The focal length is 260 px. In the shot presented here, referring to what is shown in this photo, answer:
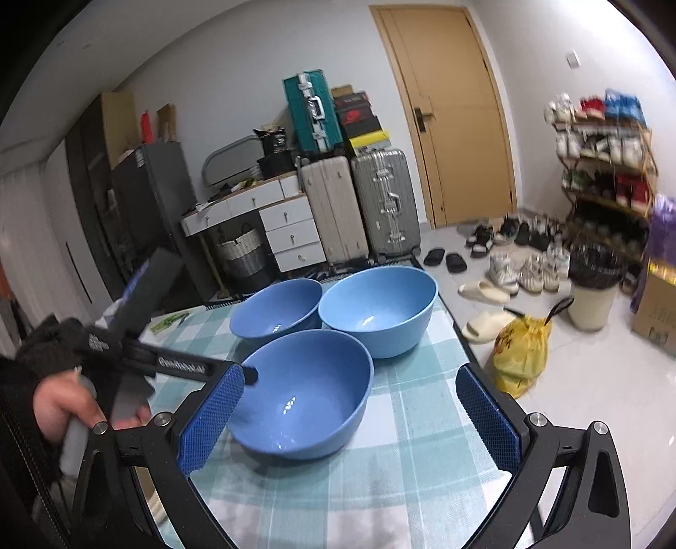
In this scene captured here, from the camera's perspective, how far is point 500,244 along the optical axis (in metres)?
1.54

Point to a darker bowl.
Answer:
[277, 308]

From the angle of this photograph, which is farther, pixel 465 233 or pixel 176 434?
pixel 465 233

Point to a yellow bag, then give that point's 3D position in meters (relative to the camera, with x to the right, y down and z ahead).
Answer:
(522,351), at (0.510, 0.174, 0.628)

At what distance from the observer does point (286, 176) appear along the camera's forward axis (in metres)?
1.51

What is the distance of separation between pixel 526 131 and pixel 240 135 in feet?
7.86

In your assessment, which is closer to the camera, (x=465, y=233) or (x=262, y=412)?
(x=262, y=412)

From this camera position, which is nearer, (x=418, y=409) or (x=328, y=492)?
(x=328, y=492)

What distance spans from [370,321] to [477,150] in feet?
7.01

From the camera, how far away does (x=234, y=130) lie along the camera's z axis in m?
1.69

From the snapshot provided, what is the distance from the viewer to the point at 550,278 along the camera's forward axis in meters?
0.97

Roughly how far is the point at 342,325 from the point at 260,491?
0.26 m

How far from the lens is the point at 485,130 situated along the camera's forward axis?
1693 mm

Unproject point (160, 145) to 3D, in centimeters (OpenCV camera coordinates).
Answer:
(-151.7, -118.4, 141.2)

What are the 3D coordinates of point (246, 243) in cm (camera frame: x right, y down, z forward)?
(-73.2, -34.4, 172.3)

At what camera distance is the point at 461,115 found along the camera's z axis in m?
1.65

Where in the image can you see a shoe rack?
[604,169]

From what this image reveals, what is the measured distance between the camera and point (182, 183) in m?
1.74

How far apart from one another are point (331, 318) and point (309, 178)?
1358 mm

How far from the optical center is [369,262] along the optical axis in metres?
1.73
